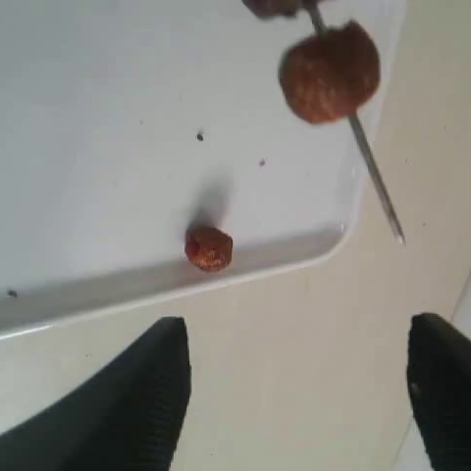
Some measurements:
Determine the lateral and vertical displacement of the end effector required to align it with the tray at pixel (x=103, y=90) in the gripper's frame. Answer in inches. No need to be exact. 3 in left / 2 in up.
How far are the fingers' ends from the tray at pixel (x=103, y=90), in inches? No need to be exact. 6 in.
